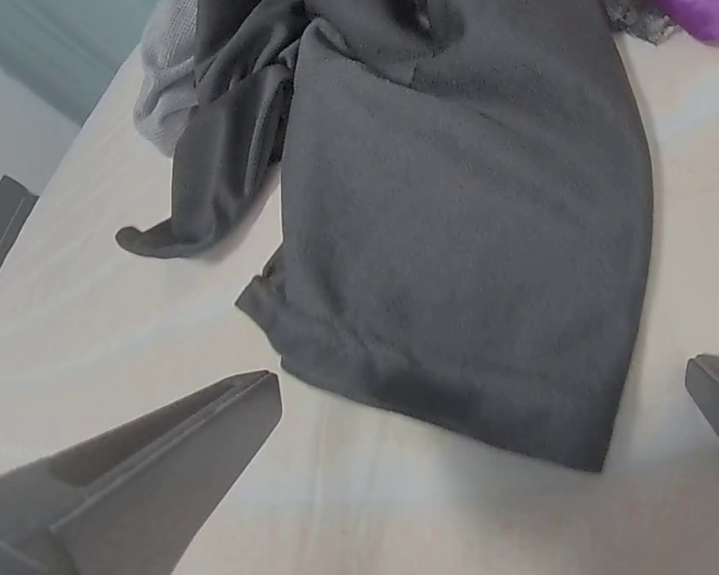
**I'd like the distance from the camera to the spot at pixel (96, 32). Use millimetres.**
Its depth is about 1739 millimetres.

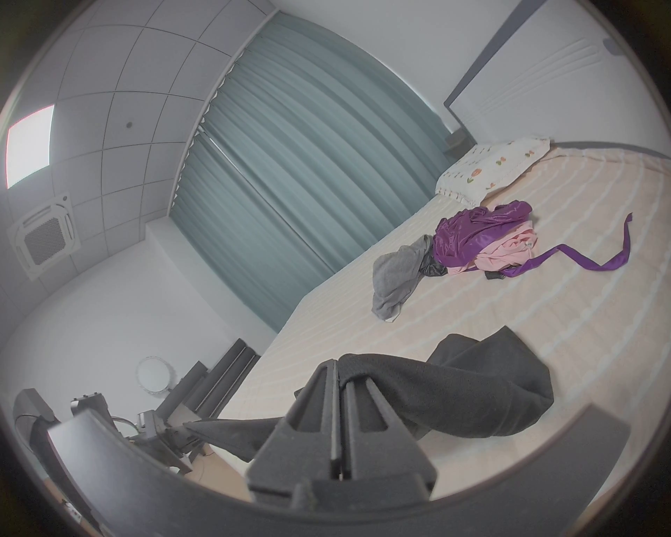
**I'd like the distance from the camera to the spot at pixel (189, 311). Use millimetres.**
Its depth is about 2261 millimetres.

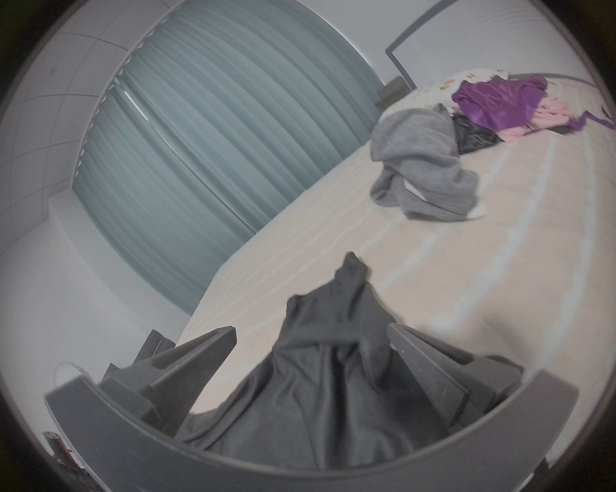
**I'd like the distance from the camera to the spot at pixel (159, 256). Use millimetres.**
Its depth is about 1494 millimetres.

